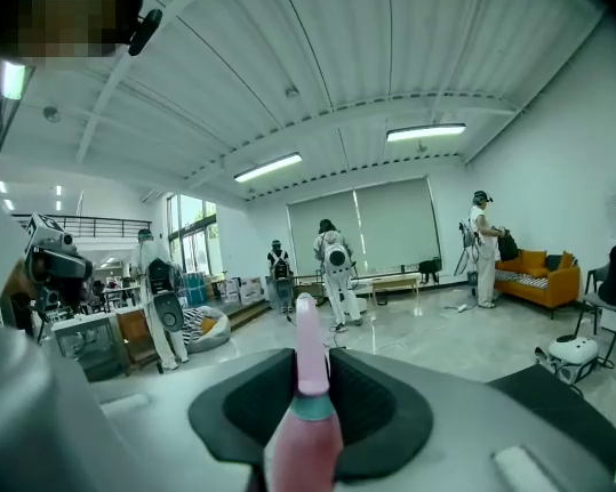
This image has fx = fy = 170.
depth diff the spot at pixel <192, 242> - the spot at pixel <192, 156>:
13 feet
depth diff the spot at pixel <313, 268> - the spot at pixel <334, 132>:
6 feet
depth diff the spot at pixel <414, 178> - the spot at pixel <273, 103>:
6 feet
